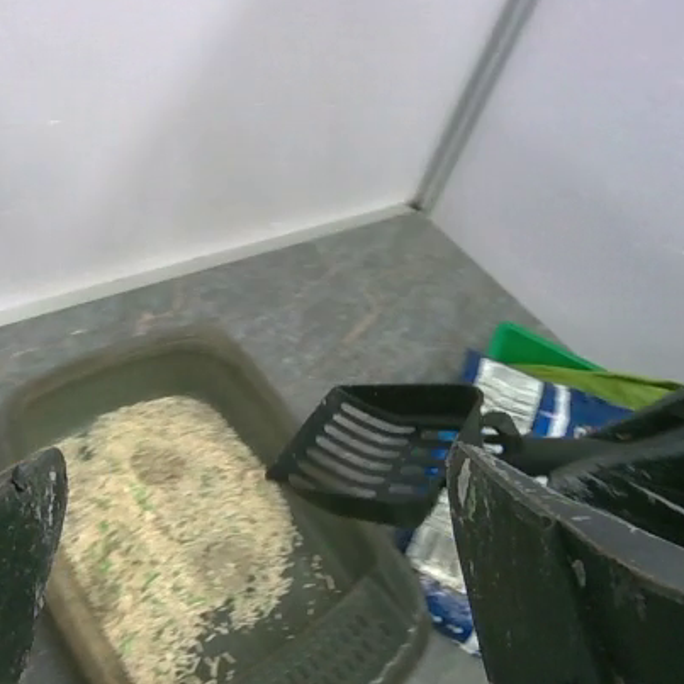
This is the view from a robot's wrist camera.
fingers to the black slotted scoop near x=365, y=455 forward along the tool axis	14.8 centimeters.
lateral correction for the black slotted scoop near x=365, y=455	Right.
